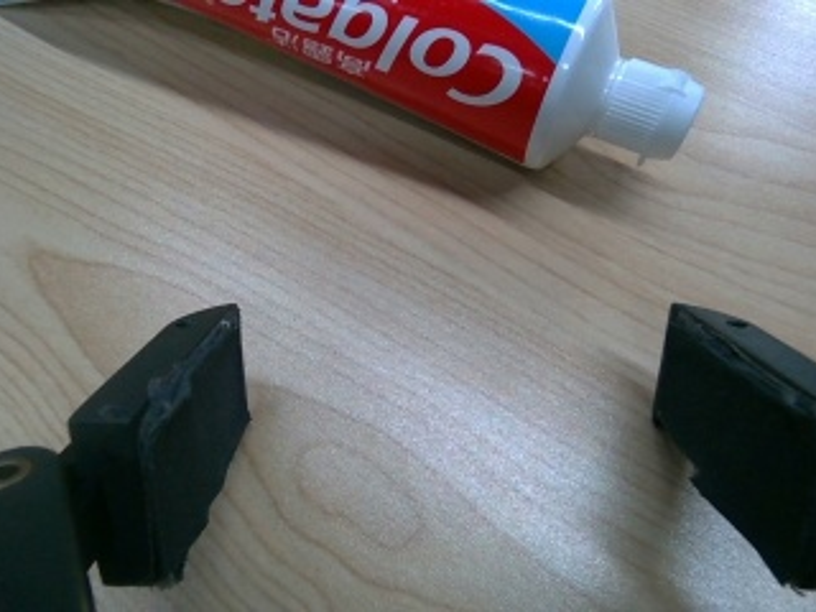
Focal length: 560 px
How wide is the white cap, so I know how far to open the claw? Answer in centimetres. Answer in JSON.
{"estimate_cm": 1.8}
I want to know how far the white cap is from the camera. Answer in centimetres. Answer in JSON.
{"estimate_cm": 11.0}
